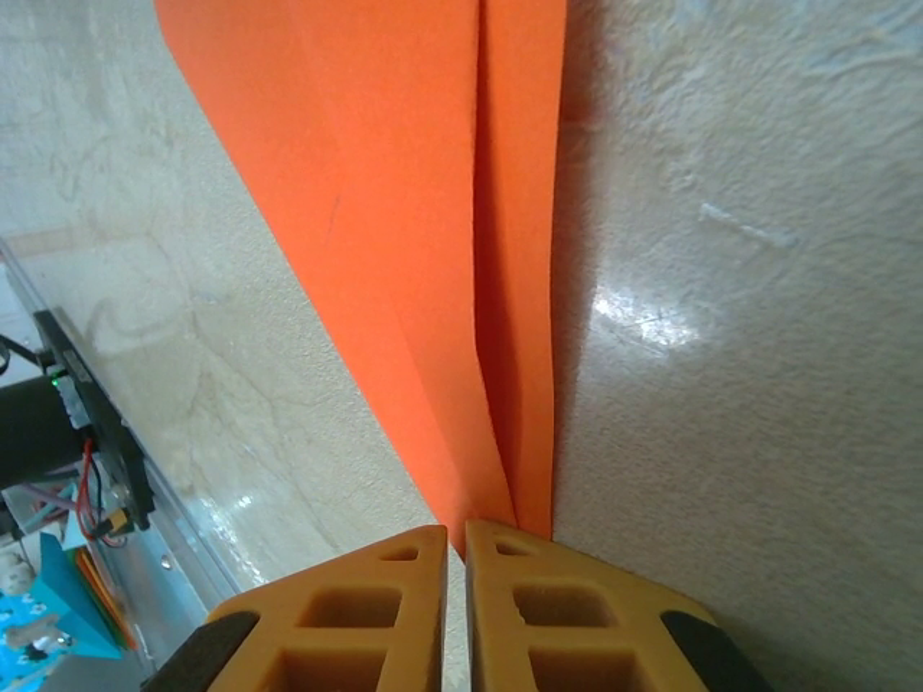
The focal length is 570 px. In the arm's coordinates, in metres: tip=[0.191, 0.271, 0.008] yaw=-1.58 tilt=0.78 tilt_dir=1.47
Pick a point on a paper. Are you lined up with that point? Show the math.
Paper: pixel (420, 216)
Where the gripper would land if lowered vertically: (470, 541)
Error right in the image: about -0.005 m
Error up in the image: about 0.054 m
Image right, in the arm's axes = (cos(yaw), sin(yaw)) = (cos(-1.58), sin(-1.58)) = (-0.009, -1.000)
Image up, in the arm's axes = (-sin(yaw), cos(yaw)) = (1.000, -0.009)
Move = error right * image right + error up * image up = -0.005 * (-0.009, -1.000) + 0.054 * (1.000, -0.009) = (0.054, 0.005) m
New position = tip + move = (0.191, 0.271) + (0.054, 0.005) = (0.245, 0.276) m
Length of the move = sqrt(0.054^2 + 0.005^2) = 0.054 m
Lined up (within 0.02 m)? 0.054 >= 0.02, so no
